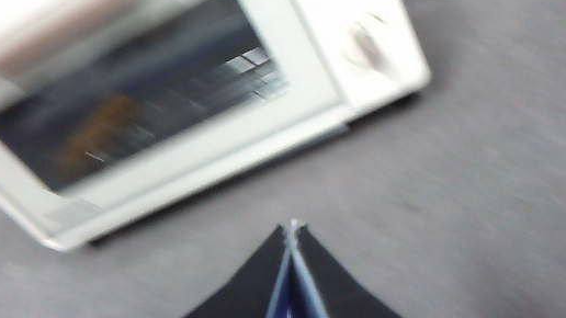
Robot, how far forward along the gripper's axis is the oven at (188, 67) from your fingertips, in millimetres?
239
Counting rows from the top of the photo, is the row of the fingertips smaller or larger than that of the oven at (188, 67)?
larger
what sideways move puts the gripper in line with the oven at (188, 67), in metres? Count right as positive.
-0.077
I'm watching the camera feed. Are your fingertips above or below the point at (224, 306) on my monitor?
above
